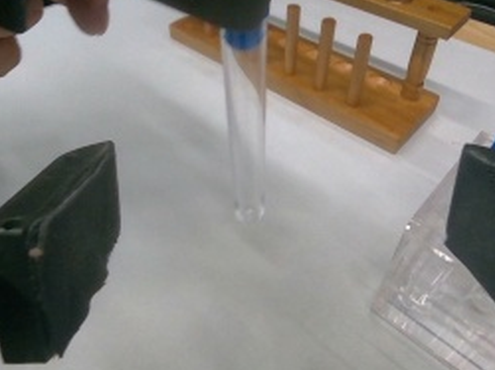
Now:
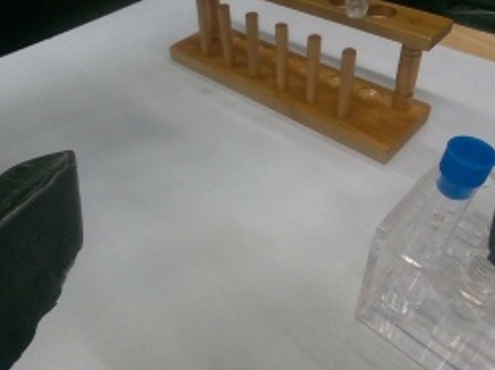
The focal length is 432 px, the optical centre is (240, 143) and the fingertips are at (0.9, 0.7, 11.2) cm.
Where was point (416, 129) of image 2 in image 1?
[424, 119]
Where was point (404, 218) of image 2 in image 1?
[434, 212]
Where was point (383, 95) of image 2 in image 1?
[392, 84]
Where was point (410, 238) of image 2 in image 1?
[440, 233]
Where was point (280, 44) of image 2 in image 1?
[290, 26]
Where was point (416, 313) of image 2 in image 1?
[432, 306]
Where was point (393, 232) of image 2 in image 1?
[423, 226]
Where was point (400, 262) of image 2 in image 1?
[426, 255]
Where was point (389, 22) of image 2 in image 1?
[406, 9]
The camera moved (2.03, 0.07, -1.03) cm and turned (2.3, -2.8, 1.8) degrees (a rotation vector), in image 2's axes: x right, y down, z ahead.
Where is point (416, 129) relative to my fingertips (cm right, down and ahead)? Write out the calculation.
Same point in image 1: (424, 119)
Lens distortion: small
Without the rotation = (424, 119) rotated by (-2.3, 2.8, -1.8) degrees = (449, 130)
Parallax in x = 449 − 416 = 33 px
Pixels from centre = 449 − 240 = 209 px
Depth = (focal length × move right − pixels from centre × move ahead) / parallax = (432 × 2.03 − 209 × (-1.03)) / 33 = (876.96 − (-215.27)) / 33 = 1092.23 / 33 = 33.1 cm
Right of the camera = (x − centre x) × depth / focal length = (416 − 240) × 33.1 / 432 = 13.5 cm
Down from the camera = (y − centre y) × depth / focal length = (129 − 143) × 33.1 / 432 = -1.1 cm
Offset = (right, down, depth) − fingertips = (13.5, -1.1, 33.1) − (0.9, 0.7, 11.2) = (12.6, -1.8, 21.9) cm
Between the fingers? no
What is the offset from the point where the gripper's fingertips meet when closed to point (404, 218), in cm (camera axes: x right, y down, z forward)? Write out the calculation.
Same point in image 1: (434, 212)
Lens distortion: small
Without the rotation = (434, 212) rotated by (-2.3, 2.8, -1.8) degrees = (464, 225)
Parallax in x = 464 − 404 = 60 px
Pixels from centre = 464 − 240 = 224 px
Depth = (focal length × move right − pixels from centre × move ahead) / parallax = (432 × 2.03 − 224 × (-1.03)) / 60 = (876.96 − (-230.72)) / 60 = 1107.68 / 60 = 18.5 cm
Right of the camera = (x − centre x) × depth / focal length = (404 − 240) × 18.5 / 432 = 7.0 cm
Down from the camera = (y − centre y) × depth / focal length = (218 − 143) × 18.5 / 432 = 3.2 cm
Offset = (right, down, depth) − fingertips = (7.0, 3.2, 18.5) − (0.9, 0.7, 11.2) = (6.1, 2.5, 7.3) cm
Between the fingers? no
